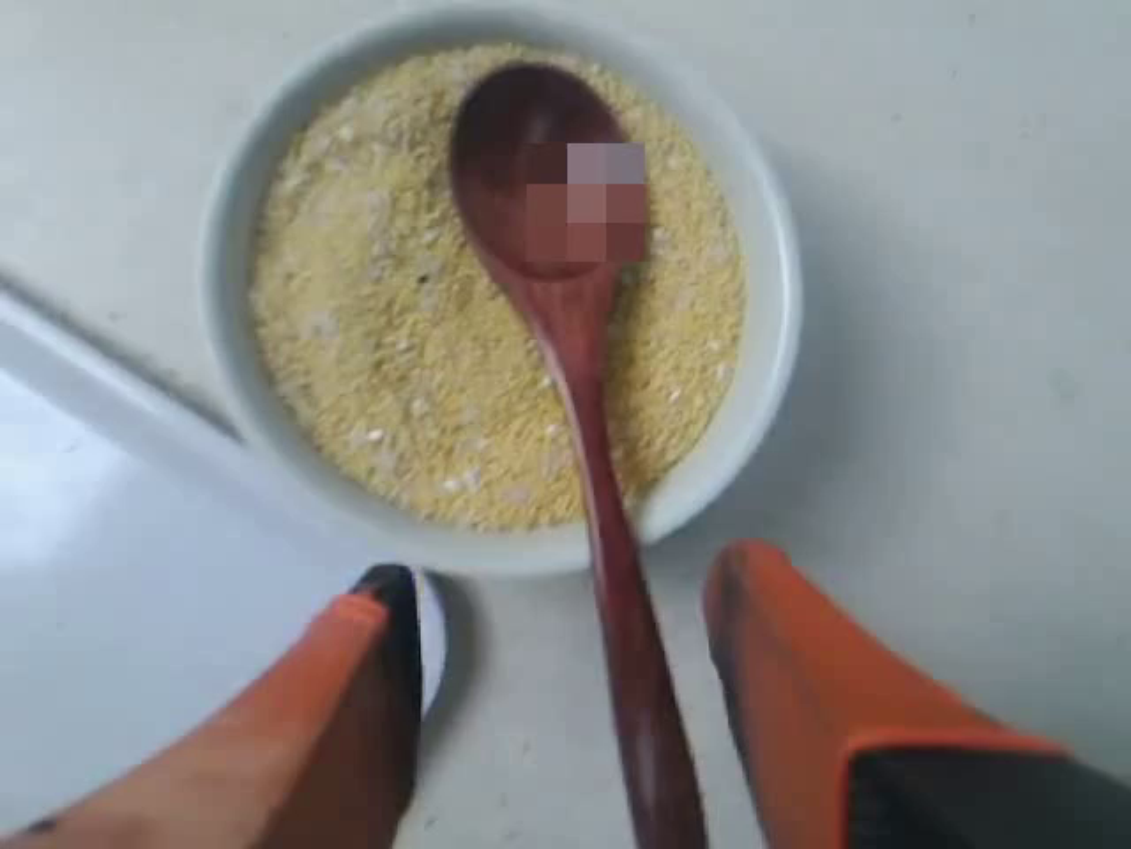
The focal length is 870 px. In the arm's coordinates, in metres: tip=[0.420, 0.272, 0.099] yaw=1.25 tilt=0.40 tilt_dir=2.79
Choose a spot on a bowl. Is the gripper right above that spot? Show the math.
Bowl: pixel (407, 538)
Spot straight below the gripper: (561, 563)
Gap right in the image ≈ -0.032 m
Gap up in the image ≈ 0.004 m
Image right, in the arm's axes = (cos(yaw), sin(yaw)) = (cos(1.25), sin(1.25)) = (0.315, 0.949)
Image up, in the arm's axes = (-sin(yaw), cos(yaw)) = (-0.949, 0.315)
Move = gap right × image right + gap up × image up = -0.032 × (0.315, 0.949) + 0.004 × (-0.949, 0.315) = (-0.014, -0.029) m
Goal = tip + move = (0.420, 0.272) + (-0.014, -0.029) = (0.406, 0.243) m
Length of the move = √((-0.014)² + (-0.029)²) = 0.032 m
Lined up (within 0.02 m)? 0.032 ≥ 0.02, so no
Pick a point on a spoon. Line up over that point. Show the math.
Spoon: pixel (516, 122)
Spot straight below the gripper: (561, 563)
Gap right in the image ≈ -0.011 m
Gap up in the image ≈ 0.094 m
Image right, in the arm's axes = (cos(yaw), sin(yaw)) = (cos(1.25), sin(1.25)) = (0.315, 0.949)
Image up, in the arm's axes = (-sin(yaw), cos(yaw)) = (-0.949, 0.315)
Move = gap right × image right + gap up × image up = -0.011 × (0.315, 0.949) + 0.094 × (-0.949, 0.315) = (-0.093, 0.019) m
Goal = tip + move = (0.420, 0.272) + (-0.093, 0.019) = (0.327, 0.291) m
Length of the move = √((-0.093)² + 0.019²) = 0.095 m
Lined up before moving (within 0.02 m)? 0.095 ≥ 0.02, so no
